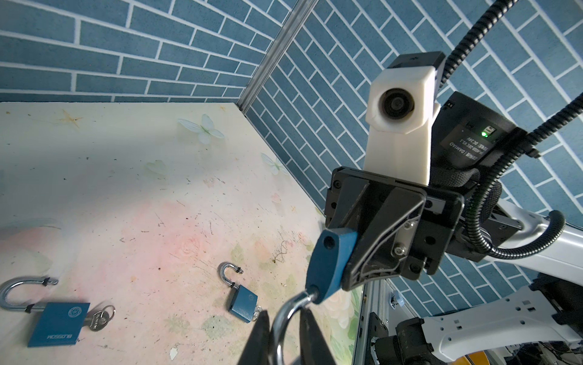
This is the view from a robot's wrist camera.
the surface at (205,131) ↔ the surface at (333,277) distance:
527 millimetres.
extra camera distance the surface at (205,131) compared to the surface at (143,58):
149 millimetres.
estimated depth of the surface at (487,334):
346 millimetres.
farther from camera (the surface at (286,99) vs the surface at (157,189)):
The surface at (286,99).
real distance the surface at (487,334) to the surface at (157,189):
620 millimetres.
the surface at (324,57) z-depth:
609 millimetres.
